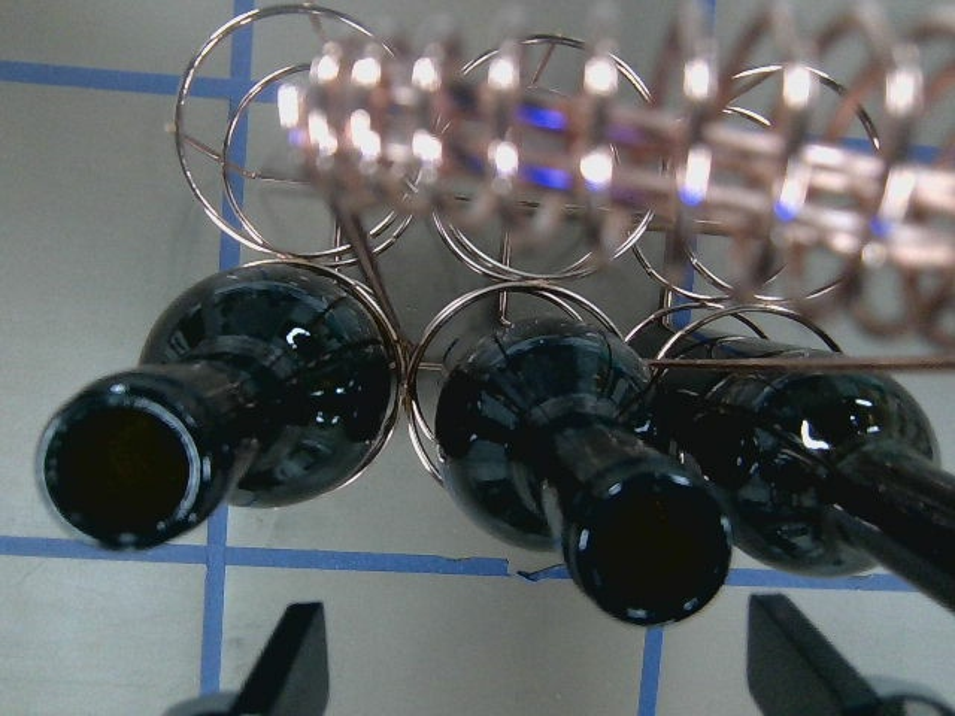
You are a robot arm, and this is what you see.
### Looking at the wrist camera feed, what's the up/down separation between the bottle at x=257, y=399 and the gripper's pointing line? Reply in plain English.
Relative to where the jaws point in the wrist view, the bottle at x=257, y=399 is 5.2 cm up.

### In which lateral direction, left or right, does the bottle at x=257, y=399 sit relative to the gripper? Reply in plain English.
Relative to the gripper, the bottle at x=257, y=399 is on the left.

